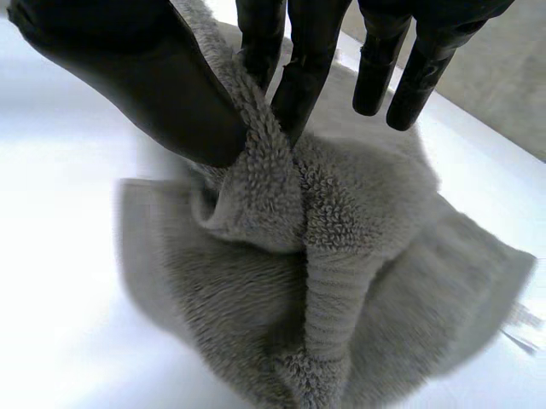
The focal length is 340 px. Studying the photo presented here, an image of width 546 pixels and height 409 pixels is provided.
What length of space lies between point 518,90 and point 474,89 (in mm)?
71

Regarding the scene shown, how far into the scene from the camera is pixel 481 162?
487mm

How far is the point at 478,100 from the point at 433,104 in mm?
88

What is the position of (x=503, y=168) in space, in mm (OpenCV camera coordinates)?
(346, -50, 493)

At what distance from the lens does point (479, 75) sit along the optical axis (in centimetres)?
61.3

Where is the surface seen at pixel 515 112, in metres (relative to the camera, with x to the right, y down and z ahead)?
(0.427, -0.155, 0.579)

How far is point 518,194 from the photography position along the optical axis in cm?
44.6

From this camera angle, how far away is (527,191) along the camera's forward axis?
0.46 meters

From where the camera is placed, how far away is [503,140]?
1.905ft

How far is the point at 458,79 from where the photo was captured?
2.108ft

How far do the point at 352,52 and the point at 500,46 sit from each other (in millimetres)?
272

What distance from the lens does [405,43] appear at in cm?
71.4

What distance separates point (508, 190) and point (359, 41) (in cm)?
51.9

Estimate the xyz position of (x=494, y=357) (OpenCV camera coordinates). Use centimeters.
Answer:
(18.6, 13.0, 27.6)

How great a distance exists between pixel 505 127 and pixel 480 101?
66mm

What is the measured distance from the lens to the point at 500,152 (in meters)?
0.54

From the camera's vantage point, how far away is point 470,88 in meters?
0.63
